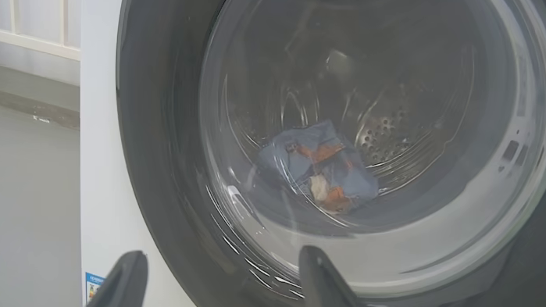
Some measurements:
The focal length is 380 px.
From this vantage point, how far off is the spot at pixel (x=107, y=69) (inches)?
16.8

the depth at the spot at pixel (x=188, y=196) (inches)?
17.2

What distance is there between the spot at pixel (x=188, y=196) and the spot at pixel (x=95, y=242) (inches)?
7.3

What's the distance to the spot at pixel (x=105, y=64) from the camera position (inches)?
16.7

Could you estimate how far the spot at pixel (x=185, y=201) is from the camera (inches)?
17.2

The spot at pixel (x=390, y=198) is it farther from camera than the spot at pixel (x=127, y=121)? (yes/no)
yes

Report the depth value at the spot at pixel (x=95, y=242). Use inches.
20.1

